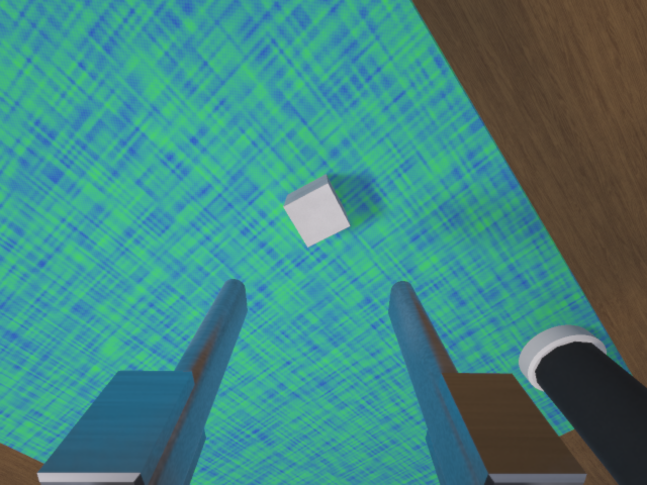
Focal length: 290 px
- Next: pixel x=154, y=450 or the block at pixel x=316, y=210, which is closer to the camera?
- Pixel x=154, y=450.
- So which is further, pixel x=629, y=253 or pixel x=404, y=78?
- Pixel x=629, y=253.
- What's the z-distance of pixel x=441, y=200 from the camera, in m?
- 0.279 meters.
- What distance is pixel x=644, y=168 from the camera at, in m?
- 0.896 meters.
